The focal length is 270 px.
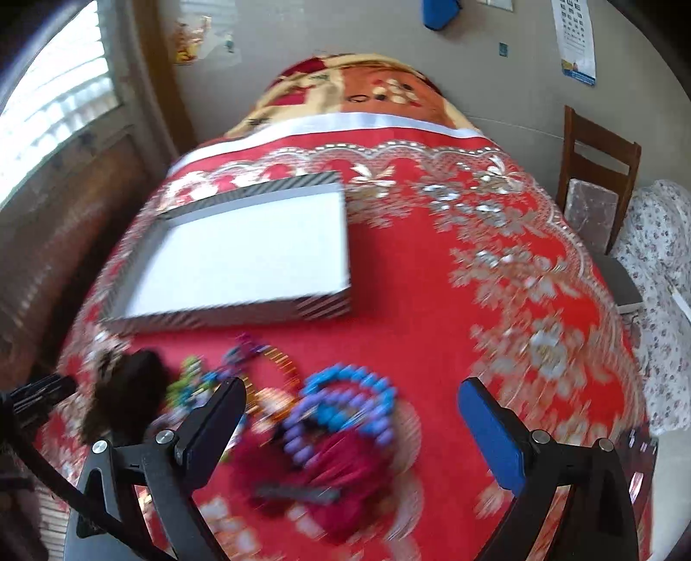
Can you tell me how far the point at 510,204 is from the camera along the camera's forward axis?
12.65 inches

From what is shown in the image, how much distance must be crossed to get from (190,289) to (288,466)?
236mm

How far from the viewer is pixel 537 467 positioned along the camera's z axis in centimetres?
5.1

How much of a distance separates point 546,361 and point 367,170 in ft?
1.215

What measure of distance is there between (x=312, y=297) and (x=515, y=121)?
88.1 cm

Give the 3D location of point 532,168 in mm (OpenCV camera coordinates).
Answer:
(650, -485, 675)

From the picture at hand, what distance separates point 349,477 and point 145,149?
36.32 inches

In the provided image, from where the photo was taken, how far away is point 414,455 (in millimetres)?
163

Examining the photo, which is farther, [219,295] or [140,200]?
[140,200]

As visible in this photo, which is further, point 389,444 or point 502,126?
point 502,126

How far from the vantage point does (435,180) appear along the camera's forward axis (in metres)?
0.367

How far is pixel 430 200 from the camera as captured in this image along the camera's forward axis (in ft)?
1.103

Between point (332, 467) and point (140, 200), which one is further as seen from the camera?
point (140, 200)

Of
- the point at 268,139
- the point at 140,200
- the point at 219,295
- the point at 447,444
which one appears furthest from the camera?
the point at 140,200

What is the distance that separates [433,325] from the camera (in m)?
0.223

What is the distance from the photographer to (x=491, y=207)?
0.320m

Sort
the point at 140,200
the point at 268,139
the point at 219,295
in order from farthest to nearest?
the point at 140,200, the point at 268,139, the point at 219,295

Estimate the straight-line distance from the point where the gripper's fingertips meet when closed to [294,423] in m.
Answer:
0.072

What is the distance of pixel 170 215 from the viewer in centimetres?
36.1

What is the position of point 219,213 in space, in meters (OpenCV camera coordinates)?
(-0.206, -0.149, 0.374)

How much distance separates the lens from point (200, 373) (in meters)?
0.208

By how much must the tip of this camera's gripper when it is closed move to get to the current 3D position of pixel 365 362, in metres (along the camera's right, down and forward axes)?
(0.013, 0.008, 0.081)

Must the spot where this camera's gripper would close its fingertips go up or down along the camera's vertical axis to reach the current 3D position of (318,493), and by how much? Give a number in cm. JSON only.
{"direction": "down", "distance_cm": 7.5}

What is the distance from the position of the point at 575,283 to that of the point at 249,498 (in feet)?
1.262

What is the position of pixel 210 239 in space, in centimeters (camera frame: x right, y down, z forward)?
(-19.6, -9.5, 33.5)

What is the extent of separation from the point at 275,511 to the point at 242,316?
16.6 cm

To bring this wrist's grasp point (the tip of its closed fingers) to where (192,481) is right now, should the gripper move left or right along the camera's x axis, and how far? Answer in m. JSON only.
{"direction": "left", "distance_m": 0.049}
